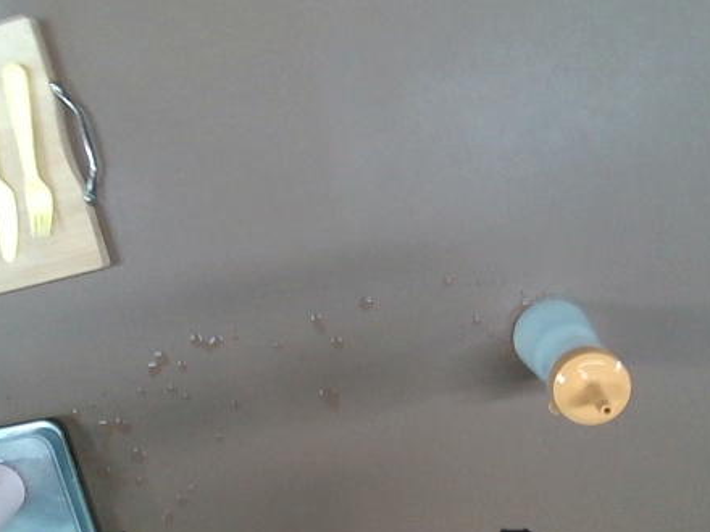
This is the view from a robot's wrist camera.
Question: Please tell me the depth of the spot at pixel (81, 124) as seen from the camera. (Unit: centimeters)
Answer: 60.9 cm

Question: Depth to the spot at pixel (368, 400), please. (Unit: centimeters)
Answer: 61.6 cm

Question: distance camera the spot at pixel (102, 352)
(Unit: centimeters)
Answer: 64.5 cm

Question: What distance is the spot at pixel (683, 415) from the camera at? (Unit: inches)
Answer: 22.8 in

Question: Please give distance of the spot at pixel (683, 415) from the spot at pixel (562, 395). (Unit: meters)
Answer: 0.244 m

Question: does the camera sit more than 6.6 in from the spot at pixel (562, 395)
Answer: yes

